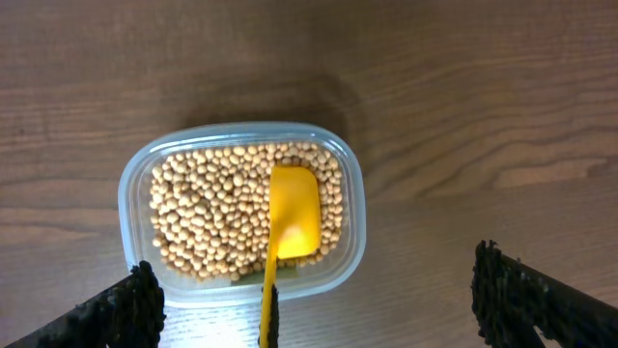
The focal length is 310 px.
[request] The scoop at [294, 197] — how far ahead of the fingertips along the approach axis? Report lengths in cm. Round it.
[reply] 11 cm
